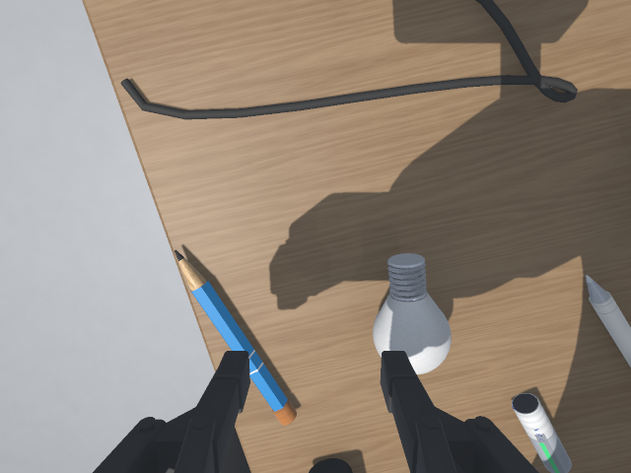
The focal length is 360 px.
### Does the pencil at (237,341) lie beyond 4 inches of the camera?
Yes.

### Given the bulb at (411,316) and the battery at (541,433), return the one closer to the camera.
The bulb is in front.

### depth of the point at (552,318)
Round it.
The camera is 8 inches from the point at (552,318).

